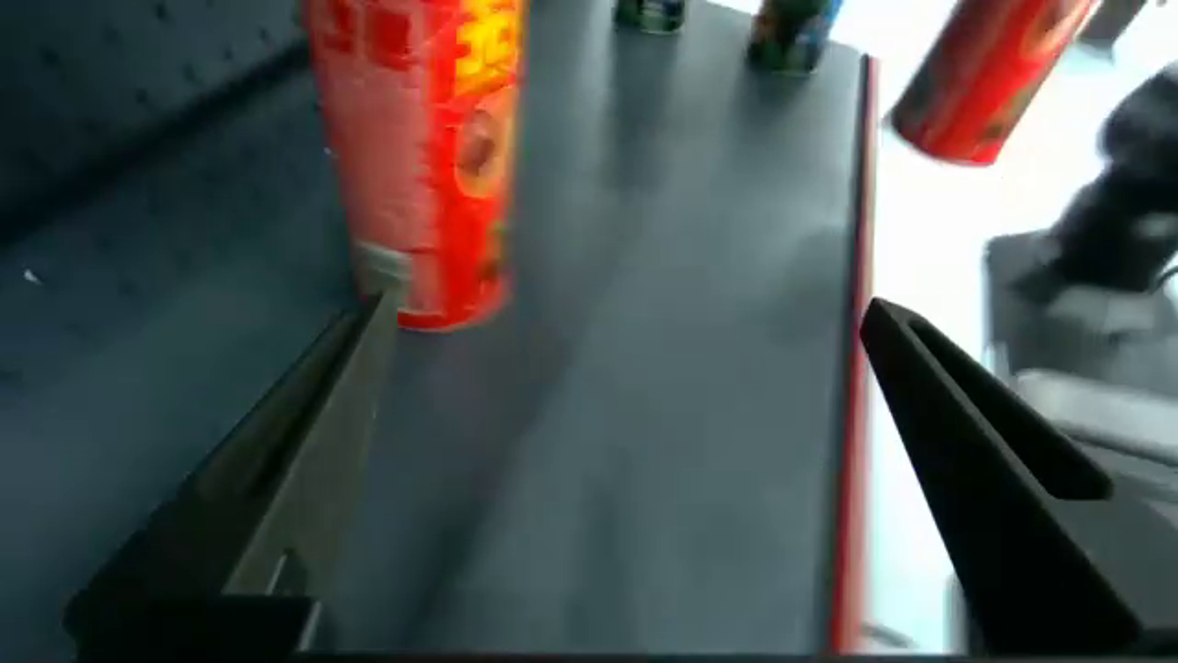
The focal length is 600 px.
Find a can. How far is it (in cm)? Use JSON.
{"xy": [415, 58], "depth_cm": 17.5}
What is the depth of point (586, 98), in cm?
43.1
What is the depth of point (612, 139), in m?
0.40
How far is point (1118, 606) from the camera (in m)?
0.06
